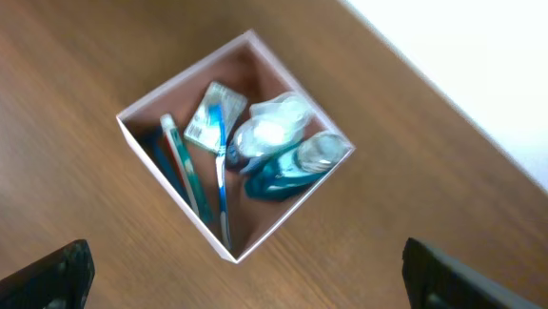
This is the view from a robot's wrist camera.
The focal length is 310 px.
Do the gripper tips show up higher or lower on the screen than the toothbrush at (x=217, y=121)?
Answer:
In the image, the gripper tips appear lower than the toothbrush at (x=217, y=121).
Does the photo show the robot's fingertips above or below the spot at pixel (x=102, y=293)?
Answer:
In the photo, the robot's fingertips are above the spot at pixel (x=102, y=293).
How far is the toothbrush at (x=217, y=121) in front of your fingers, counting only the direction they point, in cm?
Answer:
29.8 centimeters forward.
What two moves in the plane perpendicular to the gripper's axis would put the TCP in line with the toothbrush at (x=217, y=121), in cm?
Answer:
Move the gripper 3.2 centimeters left and 6.7 centimeters down.
